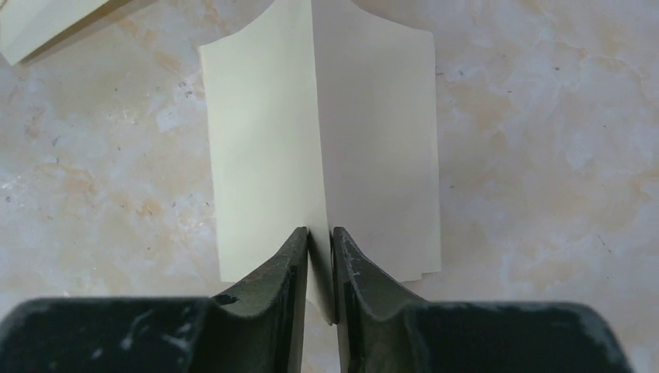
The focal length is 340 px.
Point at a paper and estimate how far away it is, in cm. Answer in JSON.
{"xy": [319, 77], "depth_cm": 17.8}
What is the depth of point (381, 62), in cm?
18.9
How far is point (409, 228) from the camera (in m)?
0.194
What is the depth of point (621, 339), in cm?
19.3
